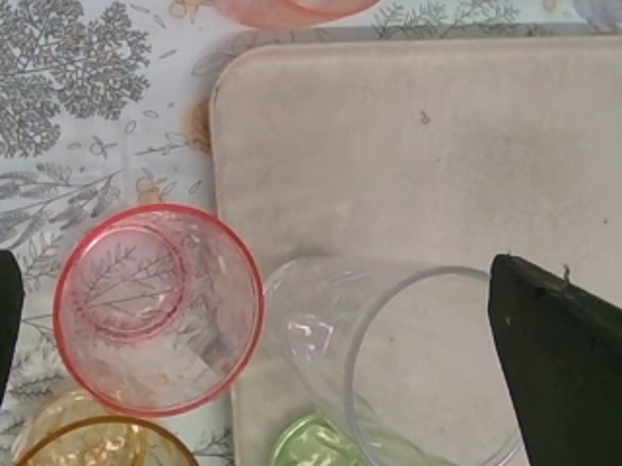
Estimate depth: pixel (137, 179). I need it in cm.
Answer: It's 37.8 cm away.
What depth would a depth sensor at the camera report for pixel (12, 239)? I need it in cm.
Answer: Around 35.7 cm.
Tell me how far into the scene pixel (364, 383) sits, measured from the camera. I need it in cm.
Answer: 42.9 cm from the camera.
Tell me how far into the scene pixel (543, 463) sits, measured from the camera. I need it in cm.
Answer: I'd say 12.6 cm.
Between pixel (148, 125) and pixel (434, 433), which is further from where the shot was taken?
Answer: Looks like pixel (434, 433).
Give me the direct distance from pixel (434, 433) to pixel (543, 463). I need it in cm.
Answer: It's about 33.1 cm.
Please report the distance between the lens and pixel (471, 350). I need it in cm.
Answer: Estimated at 45.3 cm.
